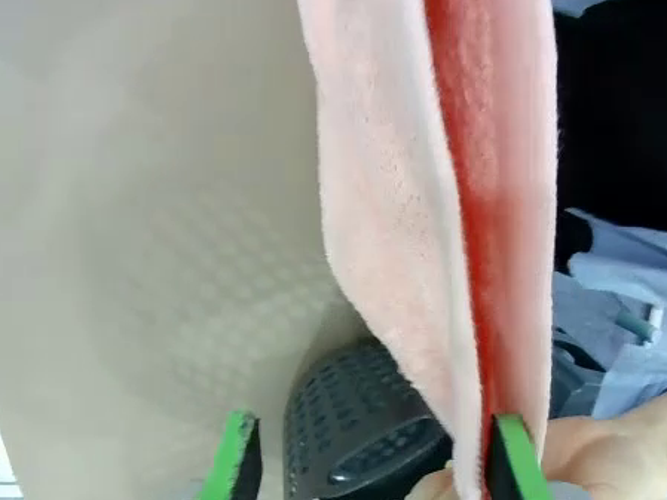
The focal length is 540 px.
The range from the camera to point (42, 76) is 42.9 centimetres.
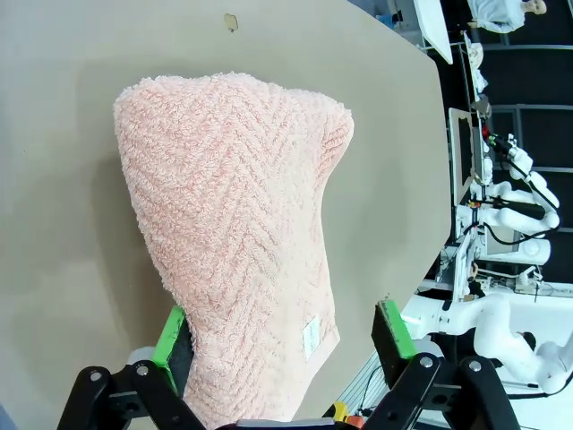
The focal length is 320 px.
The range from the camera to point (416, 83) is 70.1 centimetres.
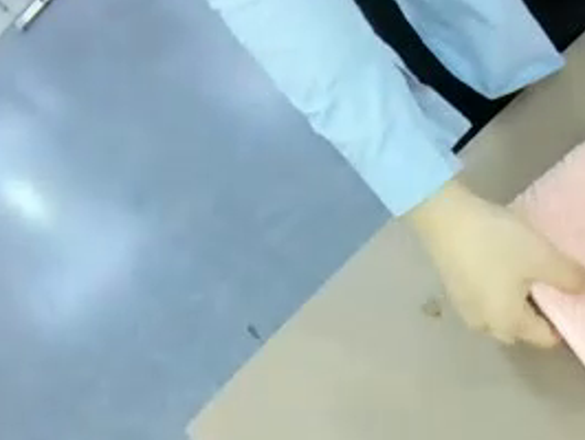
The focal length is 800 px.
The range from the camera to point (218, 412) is 74.8 centimetres.
